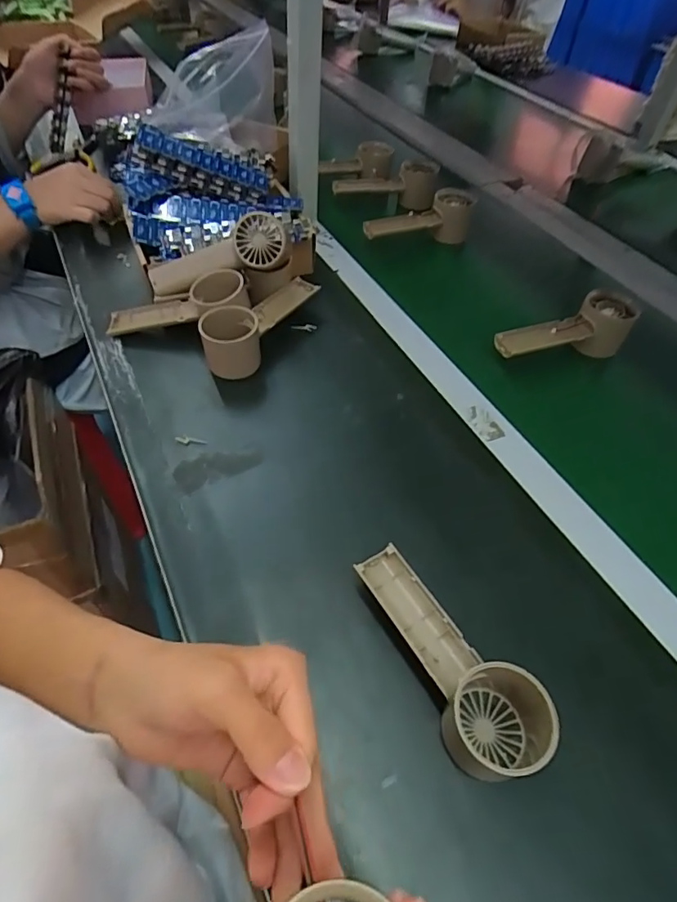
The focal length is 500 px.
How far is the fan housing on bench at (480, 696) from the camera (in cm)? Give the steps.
Endpoints: (389, 543), (508, 777)
Physical size ≈ 17.3 cm
Size in the image = √((508 − 389)² + (777 − 543)²) = 263 px
Distance from the camera = focal length × physical size ÷ size in the image = 500 × 17.3 ÷ 263 = 32.9 cm
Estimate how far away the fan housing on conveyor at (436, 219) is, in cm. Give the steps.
Endpoints: (363, 223), (468, 229)
Physical size ≈ 14.6 cm
Size in the image = √((468 − 363)² + (229 − 223)²) = 105 px
Distance from the camera = focal length × physical size ÷ size in the image = 500 × 14.6 ÷ 105 = 69.5 cm
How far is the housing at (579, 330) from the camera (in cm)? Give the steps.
Endpoints: (504, 358), (633, 301)
Physical size ≈ 15.5 cm
Size in the image = √((633 − 504)² + (358 − 301)²) = 141 px
Distance from the camera = focal length × physical size ÷ size in the image = 500 × 15.5 ÷ 141 = 55.0 cm
